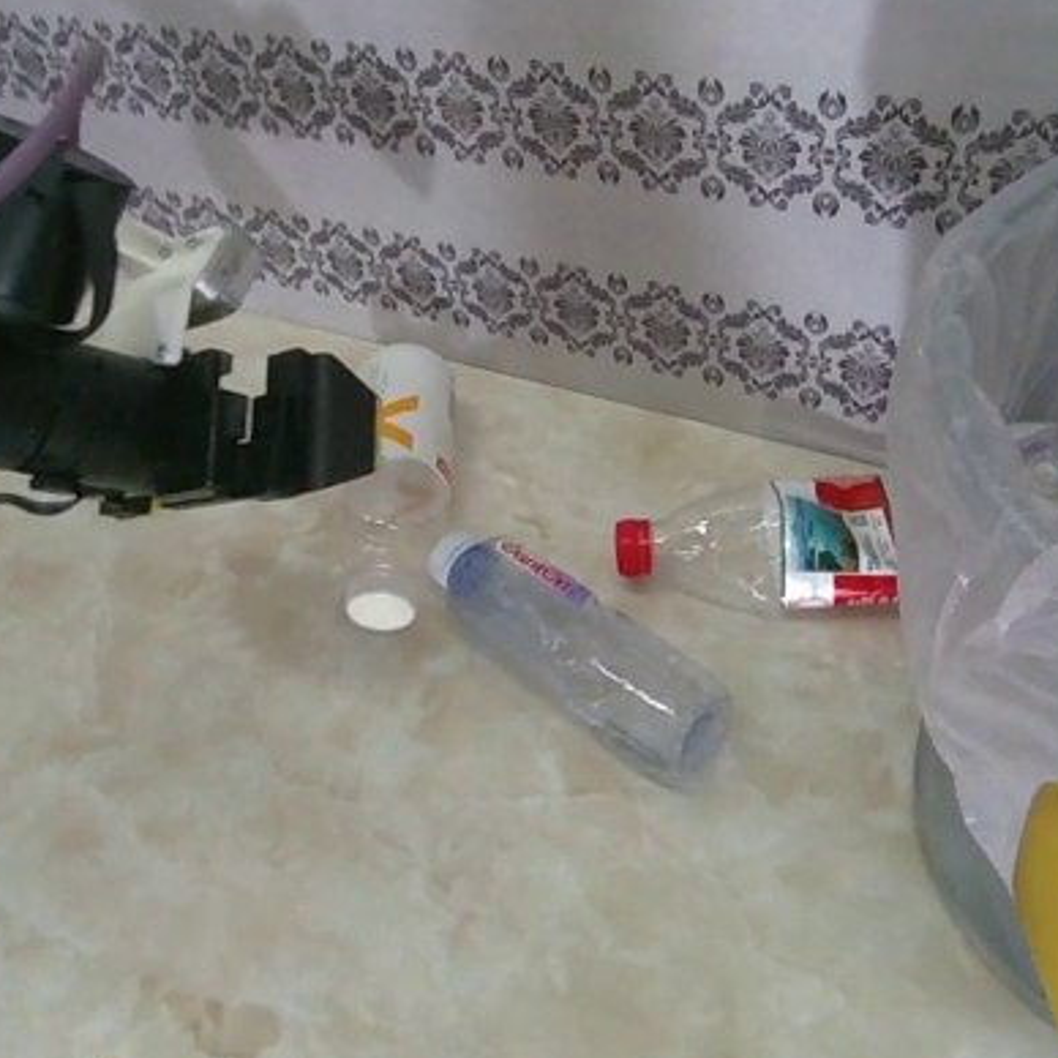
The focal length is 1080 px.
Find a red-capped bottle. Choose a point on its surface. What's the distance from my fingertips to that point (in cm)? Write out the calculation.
Where the fingertips would meet: pixel (493, 839), depth ~ 9.3 cm
Red-capped bottle: pixel (773, 546), depth ~ 56.6 cm
Forward = object depth - fingertip depth = 56.6 - 9.3 = 47.3 cm
Right of the fingertips ~ 15.1 cm
Down from the fingertips ~ 2.4 cm
Distance = sqrt(forward**2 + right**2 + down**2) = sqrt(47.3**2 + 15.1**2 + 2.4**2) = 49.7 cm
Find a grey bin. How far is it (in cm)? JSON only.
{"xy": [1040, 298], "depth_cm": 37.3}
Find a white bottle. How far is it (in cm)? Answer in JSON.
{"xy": [404, 497], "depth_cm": 62.6}
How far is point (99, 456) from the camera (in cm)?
42.0
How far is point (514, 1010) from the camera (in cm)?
46.4
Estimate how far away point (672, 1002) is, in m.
0.46
